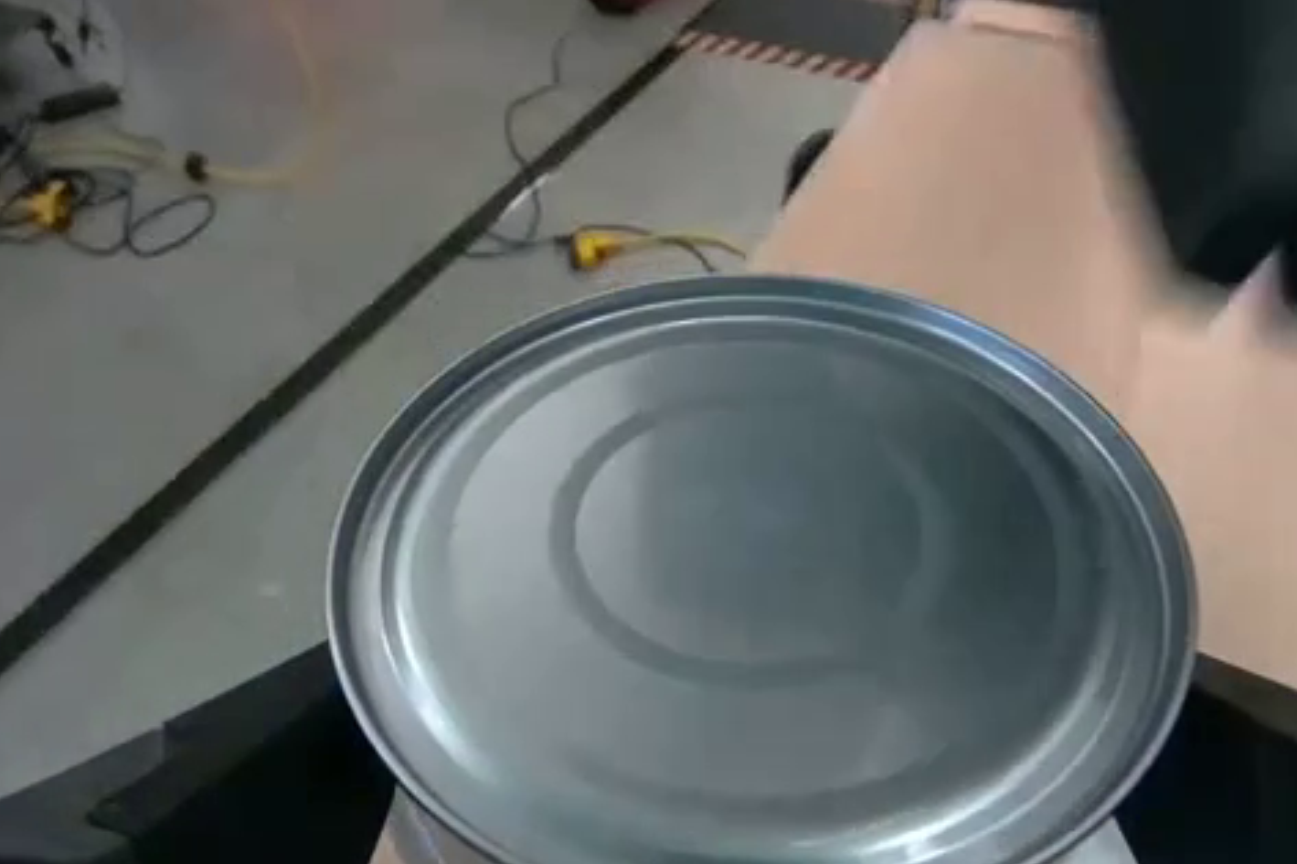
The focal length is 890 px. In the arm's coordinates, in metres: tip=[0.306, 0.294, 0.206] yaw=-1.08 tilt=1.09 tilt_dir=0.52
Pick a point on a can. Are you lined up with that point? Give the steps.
Can: pixel (763, 571)
Where the gripper would land, going straight down: (748, 654)
Gap right in the picture ≈ 0.001 m
Gap up in the picture ≈ -0.004 m
Picture right, in the arm's axes = (cos(yaw), sin(yaw)) = (cos(-1.08), sin(-1.08)) = (0.471, -0.882)
Picture up, in the arm's axes = (-sin(yaw), cos(yaw)) = (0.882, 0.471)
Move = gap right × picture right + gap up × picture up = 0.001 × (0.471, -0.882) + (-0.004) × (0.882, 0.471) = (-0.003, -0.003) m
Target = tip + move = (0.306, 0.294) + (-0.003, -0.003) = (0.303, 0.291) m
Distance to move = √((-0.003)² + (-0.003)²) = 0.004 m
Lined up (within 0.02 m)? 0.004 < 0.02, so yes
